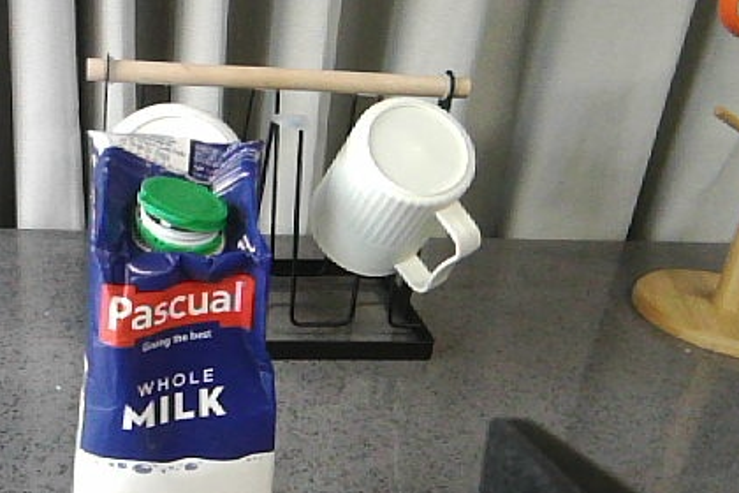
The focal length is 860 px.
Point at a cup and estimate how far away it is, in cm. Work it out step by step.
Position in the image: (398, 176)
Opposite edges: (363, 274), (456, 120)
Apparent size = √((456 - 363)² + (274 - 120)²) = 180 px
Physical size ≈ 11.4 cm
Depth = focal length · physical size / apparent size = 860 · 11.4 / 180 = 54.5 cm
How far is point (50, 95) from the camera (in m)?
0.671
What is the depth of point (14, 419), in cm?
48.7
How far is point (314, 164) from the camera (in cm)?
73.6
